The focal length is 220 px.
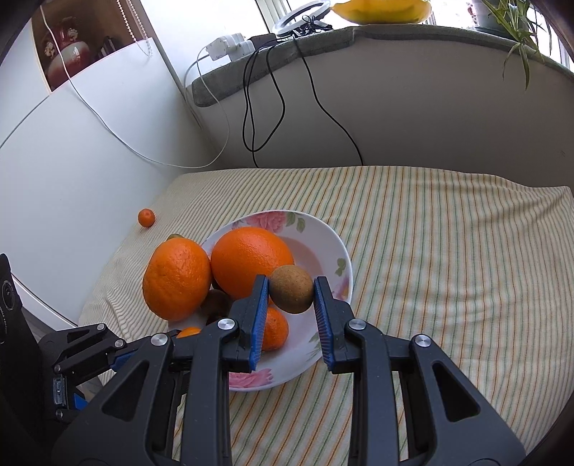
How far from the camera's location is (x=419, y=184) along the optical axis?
0.228 metres

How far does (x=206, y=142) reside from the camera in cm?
58.1

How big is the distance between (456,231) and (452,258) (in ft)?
0.106

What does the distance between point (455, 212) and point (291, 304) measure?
20.0 centimetres

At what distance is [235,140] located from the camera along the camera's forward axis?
0.509 meters

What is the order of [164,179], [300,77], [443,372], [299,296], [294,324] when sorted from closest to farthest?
[443,372] → [299,296] → [294,324] → [300,77] → [164,179]

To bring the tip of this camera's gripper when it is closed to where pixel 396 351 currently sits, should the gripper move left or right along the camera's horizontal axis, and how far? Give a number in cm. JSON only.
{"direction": "right", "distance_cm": 3.7}

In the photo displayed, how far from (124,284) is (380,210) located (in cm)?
40.4

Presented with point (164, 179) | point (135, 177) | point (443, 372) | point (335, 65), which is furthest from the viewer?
point (164, 179)

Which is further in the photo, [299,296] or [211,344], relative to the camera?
[299,296]

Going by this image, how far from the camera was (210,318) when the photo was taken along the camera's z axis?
177 mm

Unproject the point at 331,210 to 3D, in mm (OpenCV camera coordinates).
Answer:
(49, -19, 251)

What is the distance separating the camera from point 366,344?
64mm

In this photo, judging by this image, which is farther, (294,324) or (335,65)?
(335,65)

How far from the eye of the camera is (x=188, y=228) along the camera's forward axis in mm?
329

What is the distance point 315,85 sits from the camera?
0.335 meters

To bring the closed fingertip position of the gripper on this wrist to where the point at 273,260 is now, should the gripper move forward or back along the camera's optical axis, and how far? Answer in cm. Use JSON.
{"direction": "forward", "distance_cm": 2.9}

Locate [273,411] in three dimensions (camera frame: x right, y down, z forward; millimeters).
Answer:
(-11, 141, 124)

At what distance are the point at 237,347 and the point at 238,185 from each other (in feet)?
1.018

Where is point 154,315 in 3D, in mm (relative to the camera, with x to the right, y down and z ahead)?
(-169, 113, 225)

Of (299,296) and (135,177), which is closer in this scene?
(299,296)

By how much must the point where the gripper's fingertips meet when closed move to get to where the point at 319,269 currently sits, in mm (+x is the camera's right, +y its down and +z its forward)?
(25, 0, 55)

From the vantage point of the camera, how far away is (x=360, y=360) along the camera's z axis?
60mm

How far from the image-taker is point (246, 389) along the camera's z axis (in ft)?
0.379

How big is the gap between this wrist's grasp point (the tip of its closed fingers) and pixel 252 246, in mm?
47

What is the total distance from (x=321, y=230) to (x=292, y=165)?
1.085ft

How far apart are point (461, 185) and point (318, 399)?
0.265 meters
